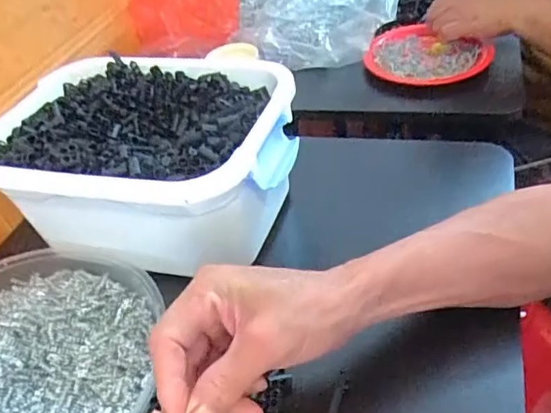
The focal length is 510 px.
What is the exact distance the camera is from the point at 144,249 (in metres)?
0.447

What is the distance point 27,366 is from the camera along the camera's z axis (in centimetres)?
37.8

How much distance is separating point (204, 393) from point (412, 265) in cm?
15.2

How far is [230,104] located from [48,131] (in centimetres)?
14.6

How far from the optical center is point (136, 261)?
0.465 metres

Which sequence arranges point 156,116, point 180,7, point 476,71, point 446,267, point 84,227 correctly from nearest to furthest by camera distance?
1. point 446,267
2. point 84,227
3. point 156,116
4. point 476,71
5. point 180,7

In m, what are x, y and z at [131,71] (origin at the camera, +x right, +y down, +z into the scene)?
(-0.136, -0.129, 0.522)

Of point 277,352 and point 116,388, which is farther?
point 116,388

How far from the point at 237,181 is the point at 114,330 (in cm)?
15.3

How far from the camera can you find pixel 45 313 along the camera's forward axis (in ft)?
1.326

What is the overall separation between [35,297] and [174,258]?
109 mm

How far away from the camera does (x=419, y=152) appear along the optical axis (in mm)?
553

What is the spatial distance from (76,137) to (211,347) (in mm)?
224

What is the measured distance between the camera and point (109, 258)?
0.469 meters

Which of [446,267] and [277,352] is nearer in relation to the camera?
[277,352]

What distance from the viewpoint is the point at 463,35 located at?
0.650m

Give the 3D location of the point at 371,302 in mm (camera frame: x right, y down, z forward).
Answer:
(60, 60, 308)

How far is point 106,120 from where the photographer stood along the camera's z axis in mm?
481

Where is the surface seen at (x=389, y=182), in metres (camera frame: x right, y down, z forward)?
(0.121, -0.025, 0.535)

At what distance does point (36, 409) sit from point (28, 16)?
0.409 meters

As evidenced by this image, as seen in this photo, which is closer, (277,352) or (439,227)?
(277,352)

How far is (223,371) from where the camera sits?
10.73 inches

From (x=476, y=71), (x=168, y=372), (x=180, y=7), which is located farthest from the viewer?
(x=180, y=7)
